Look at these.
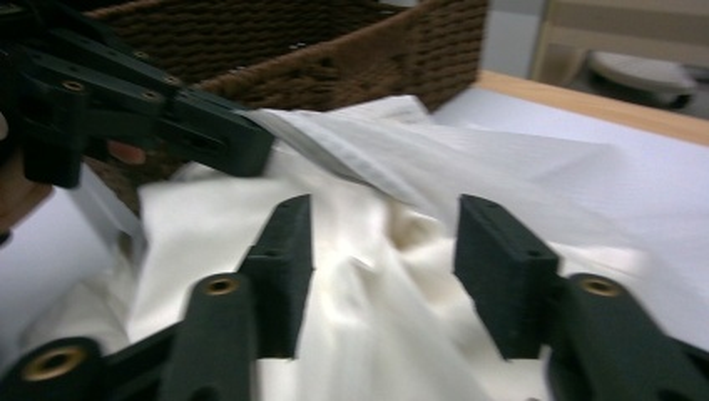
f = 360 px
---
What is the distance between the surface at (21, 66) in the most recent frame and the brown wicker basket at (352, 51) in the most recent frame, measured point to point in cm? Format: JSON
{"answer_cm": 18.9}
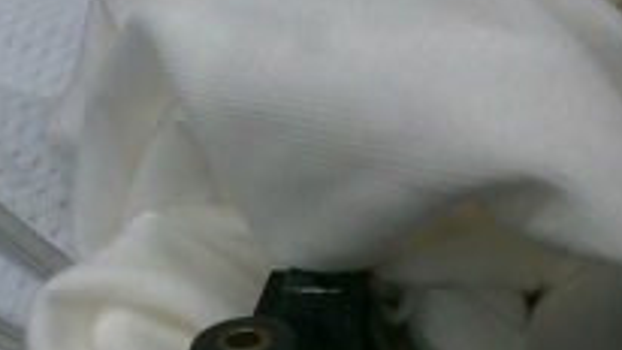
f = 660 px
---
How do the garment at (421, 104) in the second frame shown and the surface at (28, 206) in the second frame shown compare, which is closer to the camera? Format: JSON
{"answer": "garment at (421, 104) in the second frame shown"}
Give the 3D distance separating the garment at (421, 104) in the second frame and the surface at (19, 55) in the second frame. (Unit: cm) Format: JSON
{"answer_cm": 16.6}
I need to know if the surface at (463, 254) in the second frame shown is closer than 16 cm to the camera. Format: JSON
{"answer": true}
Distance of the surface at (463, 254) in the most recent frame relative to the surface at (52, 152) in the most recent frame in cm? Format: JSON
{"answer_cm": 12.8}
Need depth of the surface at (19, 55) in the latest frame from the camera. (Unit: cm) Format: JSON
{"answer_cm": 20.0}
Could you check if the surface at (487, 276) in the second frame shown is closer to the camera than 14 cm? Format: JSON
{"answer": true}
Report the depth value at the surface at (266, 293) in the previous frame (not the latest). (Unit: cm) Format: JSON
{"answer_cm": 7.2}
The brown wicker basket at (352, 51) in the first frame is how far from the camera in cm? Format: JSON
{"answer_cm": 26.1}
